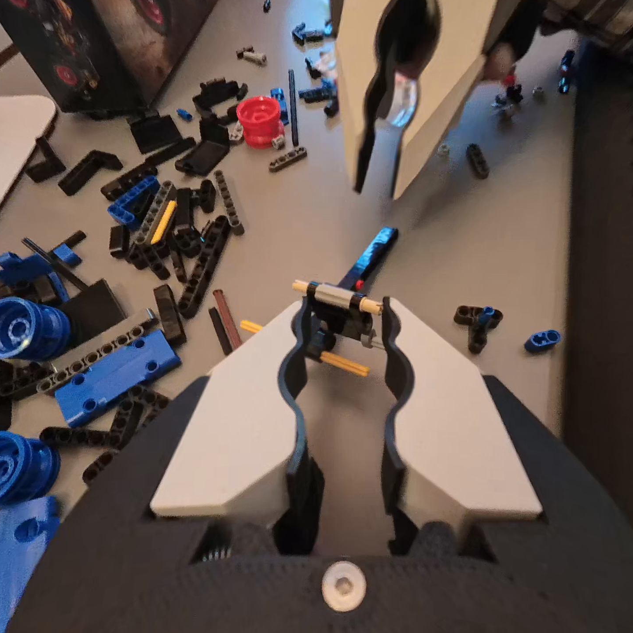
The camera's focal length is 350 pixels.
> Which is nearer to us in this shot, the small black sub-assembly near x=338, y=320 or the point at x=594, y=167? Answer in JSON.
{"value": "small black sub-assembly near x=338, y=320"}
> Which is nearer to us in this shot, the point at x=617, y=424 or the point at x=432, y=417? Answer in JSON.
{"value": "point at x=432, y=417"}
> Which is nearer to us in this shot, the point at x=214, y=611 or the point at x=500, y=134? Answer in JSON.
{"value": "point at x=214, y=611"}
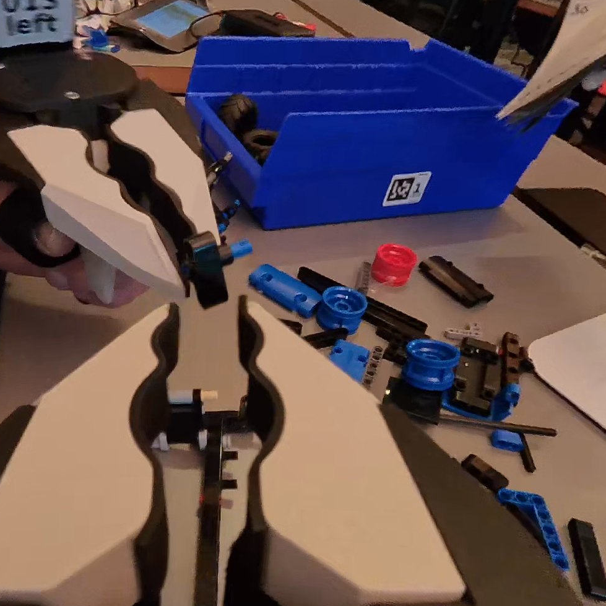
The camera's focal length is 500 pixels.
> Which is nearer to us in this shot, the blue bin near x=374, y=146 or the small black connector near x=207, y=272? Answer in JSON.
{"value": "small black connector"}
> Which is nearer to us in this shot, the blue pin near x=238, y=251 or the point at x=60, y=470? Answer in JSON.
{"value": "point at x=60, y=470"}
> Which is nearer to us in this shot, the point at x=99, y=467 or the point at x=571, y=30? Answer in JSON.
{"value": "point at x=99, y=467"}
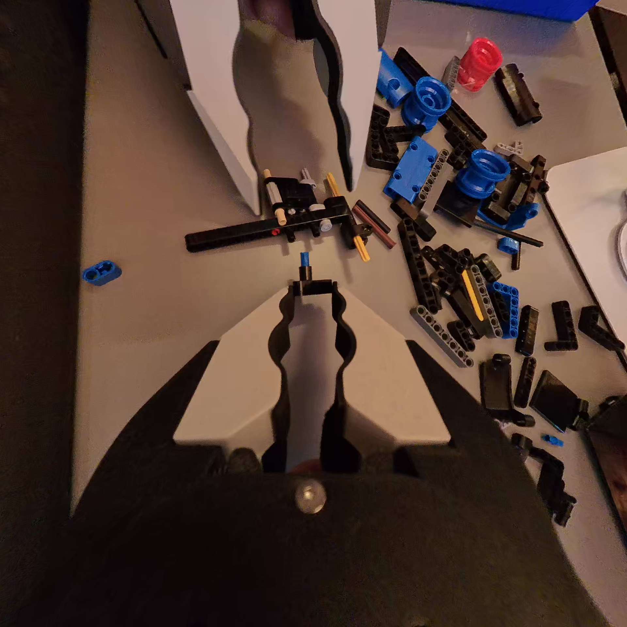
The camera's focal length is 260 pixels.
> Which is nearer to us in this shot, the point at x=31, y=256 or the point at x=423, y=19? Answer in JSON.
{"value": "point at x=31, y=256"}
> Which is nearer to us in this shot, the white tray near x=590, y=217 or the blue pin near x=304, y=257? Answer in JSON.
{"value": "blue pin"}
> Which is nearer to us in this shot, the point at x=562, y=324 or the point at x=346, y=274? Answer in JSON.
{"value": "point at x=346, y=274"}
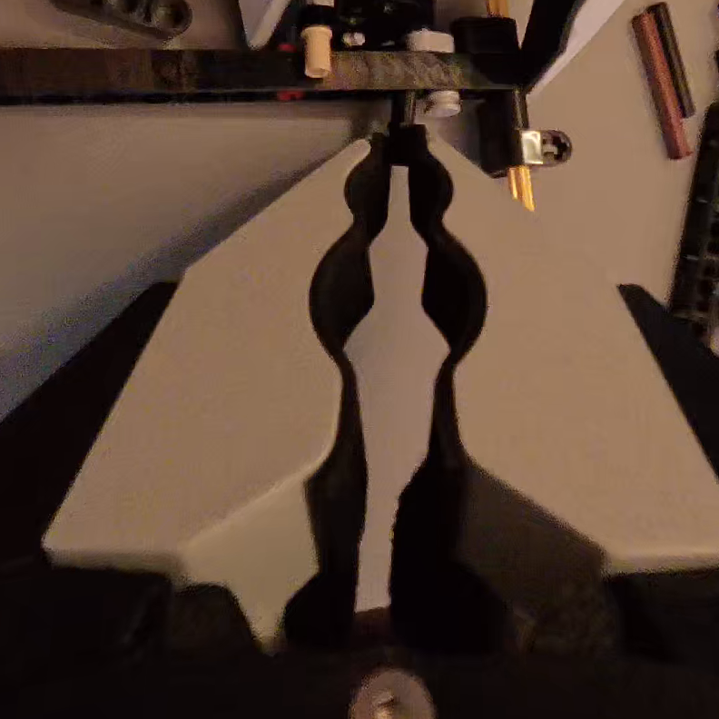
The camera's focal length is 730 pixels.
> Which is nearer to us in this shot, the point at x=317, y=89 or the point at x=313, y=658? Answer in JSON.
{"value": "point at x=313, y=658"}
> Which is nearer to us in this shot, the point at x=572, y=672 or the point at x=597, y=392? Answer in JSON.
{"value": "point at x=572, y=672"}
